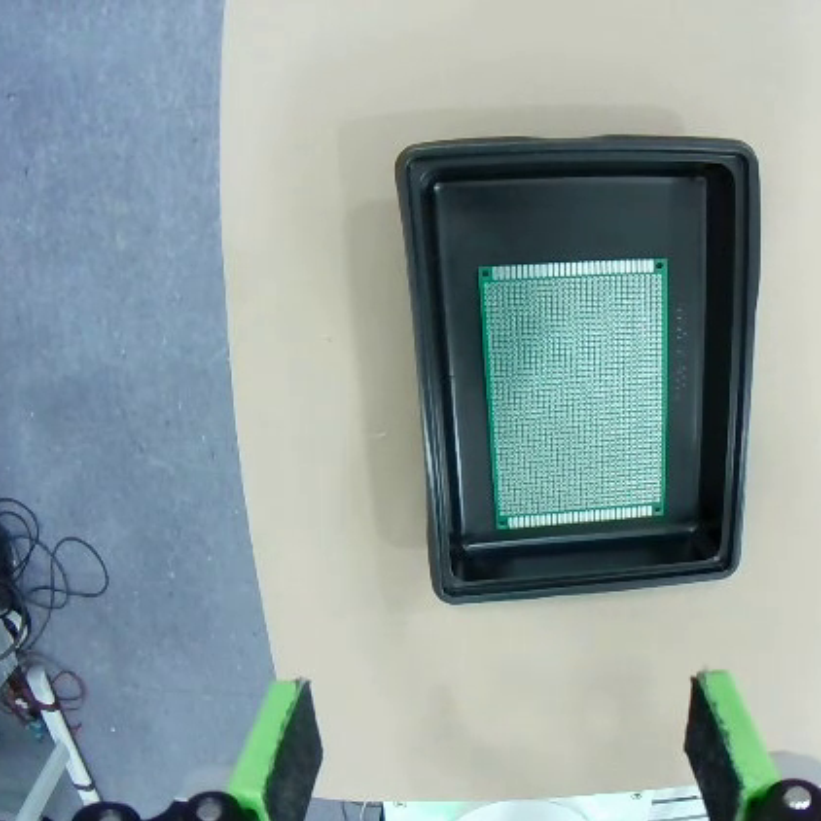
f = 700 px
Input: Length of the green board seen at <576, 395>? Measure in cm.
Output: roughly 11.8 cm
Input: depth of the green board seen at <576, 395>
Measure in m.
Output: roughly 0.301 m
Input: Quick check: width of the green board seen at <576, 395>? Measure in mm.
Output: roughly 79 mm
